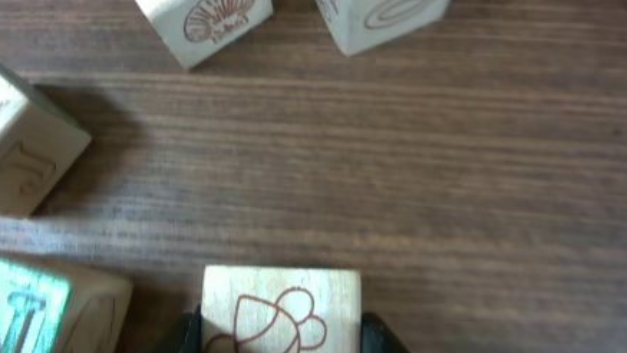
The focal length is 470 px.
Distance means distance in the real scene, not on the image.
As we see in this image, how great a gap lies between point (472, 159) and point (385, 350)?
6.6cm

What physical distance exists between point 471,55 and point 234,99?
0.221 ft

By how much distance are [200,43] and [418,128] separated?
0.212ft

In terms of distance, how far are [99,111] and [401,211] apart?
91 mm

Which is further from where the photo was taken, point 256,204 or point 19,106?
point 256,204

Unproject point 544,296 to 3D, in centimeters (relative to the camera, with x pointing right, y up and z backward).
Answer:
(5.6, -2.9, -11.8)

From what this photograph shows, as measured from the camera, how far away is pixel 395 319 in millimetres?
118

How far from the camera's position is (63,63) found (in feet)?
0.452

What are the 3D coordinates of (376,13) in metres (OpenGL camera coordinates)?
(0.016, 0.040, -0.116)

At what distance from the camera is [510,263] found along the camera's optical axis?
11.9cm

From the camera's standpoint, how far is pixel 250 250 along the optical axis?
0.123m

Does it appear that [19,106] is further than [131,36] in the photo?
No

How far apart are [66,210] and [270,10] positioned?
82 millimetres

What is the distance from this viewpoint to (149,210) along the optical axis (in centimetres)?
12.6

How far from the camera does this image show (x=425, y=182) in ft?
0.409

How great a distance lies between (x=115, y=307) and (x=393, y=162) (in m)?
0.080

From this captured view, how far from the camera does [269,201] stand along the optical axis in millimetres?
125

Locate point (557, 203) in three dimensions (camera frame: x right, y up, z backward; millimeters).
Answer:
(62, -7, -122)

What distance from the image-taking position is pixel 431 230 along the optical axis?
0.122 metres

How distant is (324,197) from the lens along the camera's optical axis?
0.410 ft

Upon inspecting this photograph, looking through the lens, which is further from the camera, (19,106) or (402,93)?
(402,93)
